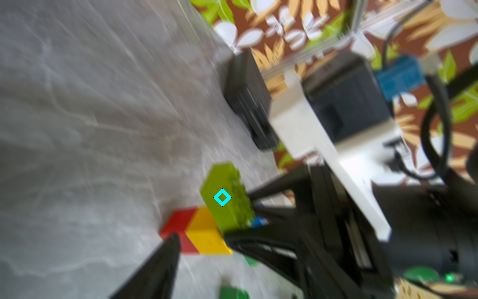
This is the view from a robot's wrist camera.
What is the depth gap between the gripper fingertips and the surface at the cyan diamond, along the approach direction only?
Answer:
Around 32 millimetres
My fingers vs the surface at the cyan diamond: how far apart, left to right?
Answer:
11 millimetres to the left
